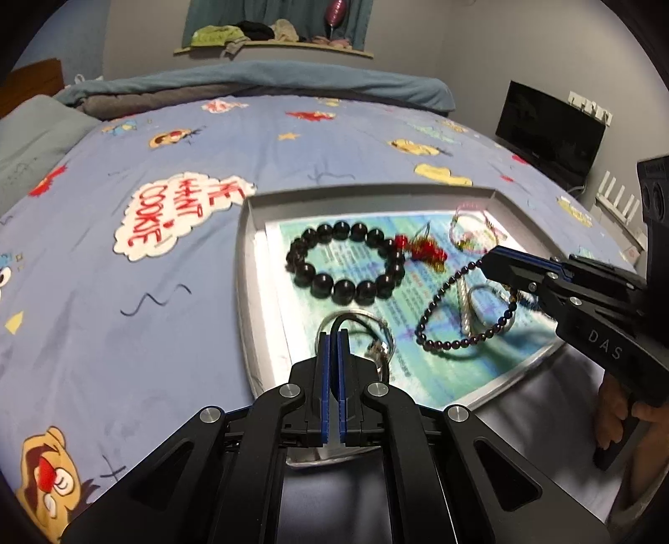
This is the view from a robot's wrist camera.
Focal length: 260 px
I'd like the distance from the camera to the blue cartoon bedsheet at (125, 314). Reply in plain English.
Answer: It's roughly 5.2 inches from the lens.
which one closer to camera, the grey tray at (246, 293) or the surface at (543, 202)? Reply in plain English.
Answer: It looks like the grey tray at (246, 293) is nearer.
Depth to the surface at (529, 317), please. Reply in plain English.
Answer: 6.9 inches or so.
